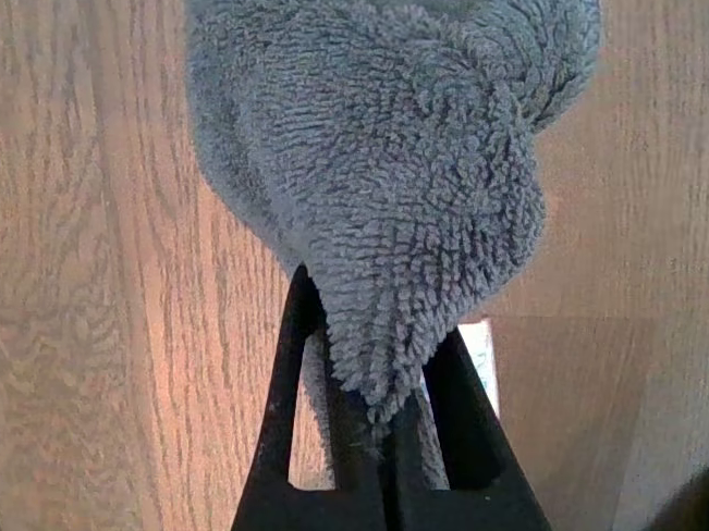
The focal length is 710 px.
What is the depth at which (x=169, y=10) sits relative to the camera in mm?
421

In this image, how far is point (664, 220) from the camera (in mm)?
485

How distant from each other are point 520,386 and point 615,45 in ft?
0.776

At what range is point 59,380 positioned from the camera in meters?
0.493

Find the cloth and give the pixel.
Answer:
[375, 146]

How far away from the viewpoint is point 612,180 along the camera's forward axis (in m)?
0.474

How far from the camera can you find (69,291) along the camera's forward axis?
1.545 feet

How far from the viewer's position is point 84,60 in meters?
0.424

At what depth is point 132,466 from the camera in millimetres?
522

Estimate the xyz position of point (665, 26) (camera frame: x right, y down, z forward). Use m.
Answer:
(0.185, -0.142, 0.446)

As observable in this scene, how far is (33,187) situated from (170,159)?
0.302 feet

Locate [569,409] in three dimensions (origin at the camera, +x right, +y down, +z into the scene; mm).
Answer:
(157, 107, 530)

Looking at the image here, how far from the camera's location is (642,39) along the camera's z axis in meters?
0.447

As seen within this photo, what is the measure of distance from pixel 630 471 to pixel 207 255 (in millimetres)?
362

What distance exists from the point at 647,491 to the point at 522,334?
17.8cm
